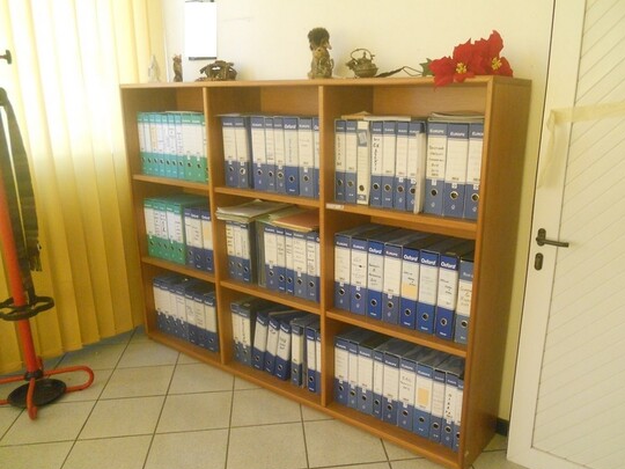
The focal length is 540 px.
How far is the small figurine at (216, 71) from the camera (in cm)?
280.6
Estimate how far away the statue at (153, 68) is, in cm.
303.2
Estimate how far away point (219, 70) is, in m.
2.751
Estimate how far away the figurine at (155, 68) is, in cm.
303.2
